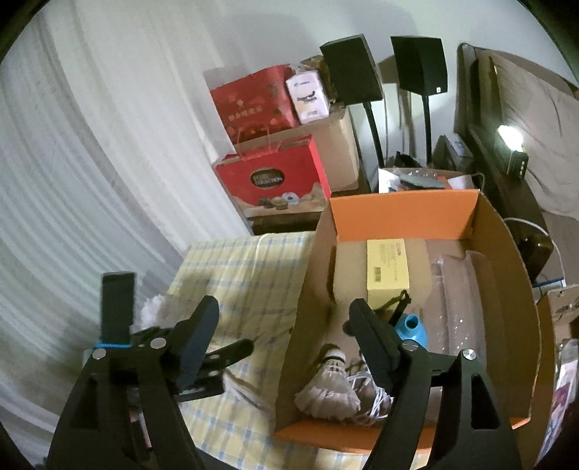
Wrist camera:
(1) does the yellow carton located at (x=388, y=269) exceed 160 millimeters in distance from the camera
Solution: Yes.
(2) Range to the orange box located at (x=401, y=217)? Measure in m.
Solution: 0.293 meters or so.
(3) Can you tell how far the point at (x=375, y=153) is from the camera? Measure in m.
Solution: Somewhere near 0.911 meters.
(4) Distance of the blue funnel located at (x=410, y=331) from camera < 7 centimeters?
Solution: No.
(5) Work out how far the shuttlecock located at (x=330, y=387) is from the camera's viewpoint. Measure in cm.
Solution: 18.2 centimeters, roughly.
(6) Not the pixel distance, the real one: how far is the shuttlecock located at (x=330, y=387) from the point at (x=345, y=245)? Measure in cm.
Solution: Roughly 17.6 centimeters in a straight line.
